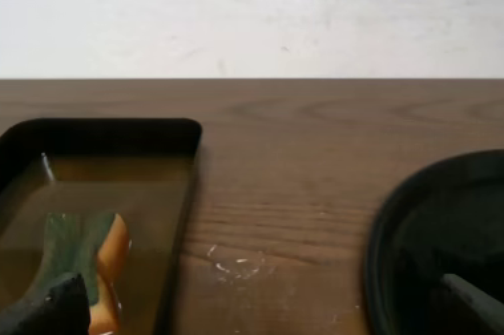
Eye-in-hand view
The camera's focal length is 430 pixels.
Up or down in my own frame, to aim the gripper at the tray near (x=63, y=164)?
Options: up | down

down

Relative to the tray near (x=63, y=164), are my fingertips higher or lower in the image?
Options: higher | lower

lower

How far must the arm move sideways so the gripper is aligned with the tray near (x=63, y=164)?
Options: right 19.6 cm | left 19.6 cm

left 19.6 cm

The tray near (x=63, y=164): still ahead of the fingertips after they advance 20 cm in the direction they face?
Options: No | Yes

Yes

